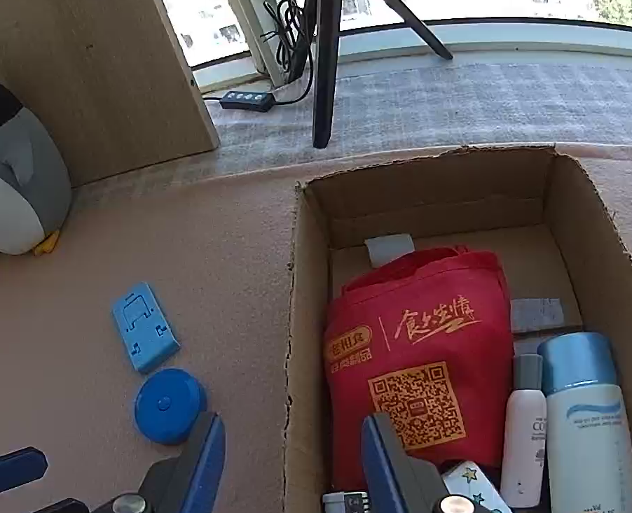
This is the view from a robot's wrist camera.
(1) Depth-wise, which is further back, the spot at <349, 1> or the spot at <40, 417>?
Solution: The spot at <349, 1>
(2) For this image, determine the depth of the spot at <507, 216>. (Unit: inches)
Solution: 10.4 inches
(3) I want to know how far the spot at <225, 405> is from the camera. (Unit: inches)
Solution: 9.8 inches
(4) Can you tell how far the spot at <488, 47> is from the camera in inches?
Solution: 16.6 inches
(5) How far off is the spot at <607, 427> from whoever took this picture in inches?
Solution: 6.0 inches
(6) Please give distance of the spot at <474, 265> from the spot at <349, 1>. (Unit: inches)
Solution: 15.1 inches
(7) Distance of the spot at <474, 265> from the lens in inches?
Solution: 8.1 inches
